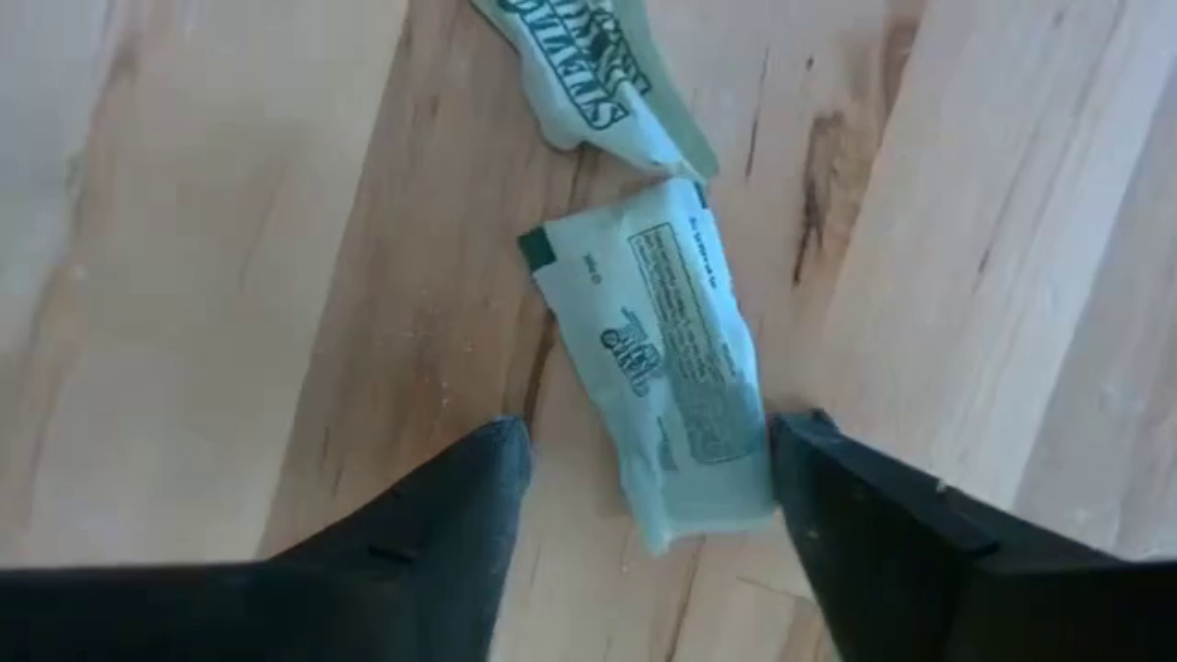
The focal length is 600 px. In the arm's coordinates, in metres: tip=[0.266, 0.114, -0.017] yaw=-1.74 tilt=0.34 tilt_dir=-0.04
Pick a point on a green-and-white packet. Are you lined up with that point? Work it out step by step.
Green-and-white packet: at (672, 368)
Going straight down, the gripper lands at: (654, 434)
Offset right in the image ≈ 0.003 m
Offset up in the image ≈ 0.012 m
Image right, in the arm's axes = (cos(yaw), sin(yaw)) = (cos(-1.74), sin(-1.74)) = (-0.168, -0.986)
Image up, in the arm's axes = (-sin(yaw), cos(yaw)) = (0.986, -0.168)
Move = offset right · image right + offset up · image up = 0.003 · (-0.168, -0.986) + 0.012 · (0.986, -0.168) = (0.011, -0.005) m
New position = tip + move = (0.266, 0.114) + (0.011, -0.005) = (0.277, 0.109) m
Distance to move = √(0.011² + (-0.005)²) = 0.012 m
Lined up (within 0.02 m)? 0.012 < 0.02, so yes
